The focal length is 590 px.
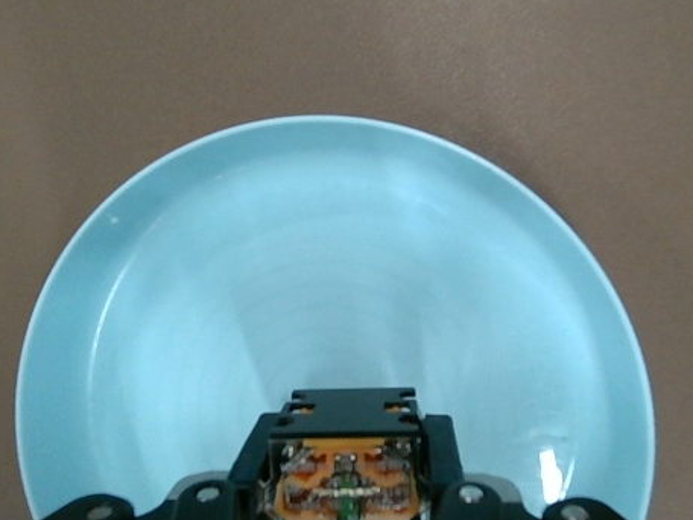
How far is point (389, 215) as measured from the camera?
17.9cm

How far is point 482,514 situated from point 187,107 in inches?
5.68

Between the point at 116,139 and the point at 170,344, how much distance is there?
6.8 centimetres

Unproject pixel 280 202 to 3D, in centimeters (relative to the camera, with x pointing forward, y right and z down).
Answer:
(18.3, -2.0, -1.8)

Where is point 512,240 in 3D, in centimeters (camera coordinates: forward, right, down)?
(17.1, 4.9, -0.6)

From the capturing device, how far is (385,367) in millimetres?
185

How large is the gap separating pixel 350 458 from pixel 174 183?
0.096 metres

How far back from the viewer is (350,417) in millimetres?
144

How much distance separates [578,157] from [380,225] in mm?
63

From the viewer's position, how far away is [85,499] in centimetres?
11.7

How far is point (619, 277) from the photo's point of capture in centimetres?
17.3

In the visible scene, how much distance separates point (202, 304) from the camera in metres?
0.192

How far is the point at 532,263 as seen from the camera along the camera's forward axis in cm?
17.1

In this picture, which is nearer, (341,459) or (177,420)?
(341,459)

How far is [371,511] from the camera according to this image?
13.4cm

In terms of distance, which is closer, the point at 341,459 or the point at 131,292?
the point at 341,459

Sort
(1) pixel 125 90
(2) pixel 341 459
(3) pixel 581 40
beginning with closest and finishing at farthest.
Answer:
(2) pixel 341 459 < (3) pixel 581 40 < (1) pixel 125 90

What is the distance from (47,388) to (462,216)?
5.47 inches

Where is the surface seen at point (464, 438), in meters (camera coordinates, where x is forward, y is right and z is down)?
(0.183, 0.037, 0.056)

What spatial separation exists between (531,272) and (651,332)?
0.139ft

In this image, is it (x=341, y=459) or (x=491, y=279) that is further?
(x=491, y=279)

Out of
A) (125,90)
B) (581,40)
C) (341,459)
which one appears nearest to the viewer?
(341,459)

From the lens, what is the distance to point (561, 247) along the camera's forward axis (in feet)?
0.532
